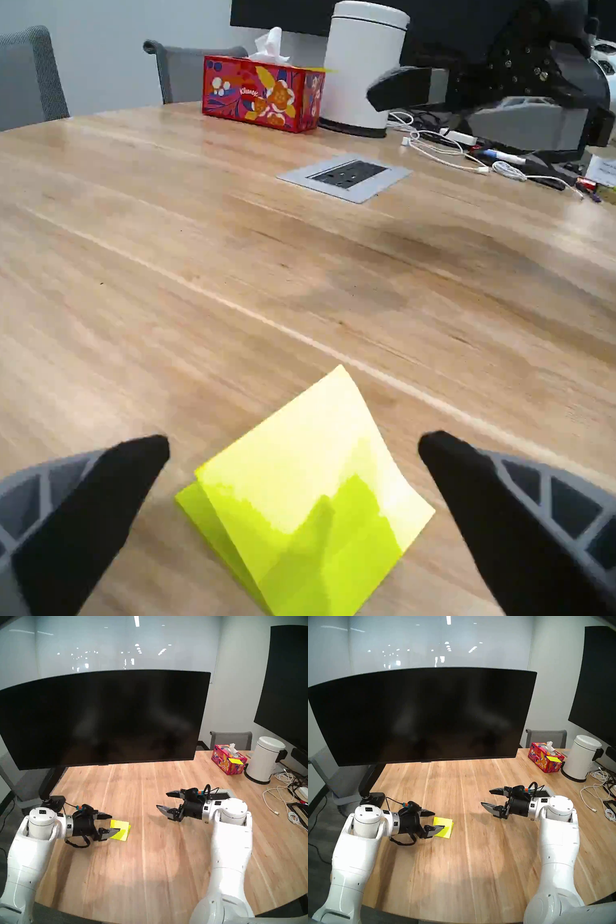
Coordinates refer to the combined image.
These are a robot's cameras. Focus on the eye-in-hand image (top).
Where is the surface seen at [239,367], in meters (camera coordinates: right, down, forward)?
(-0.038, 0.033, 0.215)

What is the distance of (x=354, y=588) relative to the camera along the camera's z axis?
0.125 m

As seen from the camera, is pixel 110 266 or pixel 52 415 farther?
pixel 110 266

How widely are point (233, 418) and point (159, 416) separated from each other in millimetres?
35

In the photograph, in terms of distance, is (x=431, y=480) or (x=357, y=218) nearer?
(x=431, y=480)

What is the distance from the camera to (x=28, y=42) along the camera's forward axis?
0.675m

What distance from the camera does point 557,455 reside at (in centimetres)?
19.7

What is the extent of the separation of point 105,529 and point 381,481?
109 millimetres

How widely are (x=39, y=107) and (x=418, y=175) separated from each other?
0.775 metres

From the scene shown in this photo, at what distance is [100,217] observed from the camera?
1.128ft

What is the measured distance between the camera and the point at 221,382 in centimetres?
20.4

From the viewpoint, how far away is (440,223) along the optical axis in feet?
1.540

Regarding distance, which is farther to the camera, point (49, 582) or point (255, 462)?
point (255, 462)

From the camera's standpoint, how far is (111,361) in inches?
7.97

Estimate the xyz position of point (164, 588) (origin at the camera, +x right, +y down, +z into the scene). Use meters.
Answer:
(-0.049, 0.097, 0.119)

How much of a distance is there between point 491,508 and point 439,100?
30.0cm

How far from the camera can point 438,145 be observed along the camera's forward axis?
95.5cm
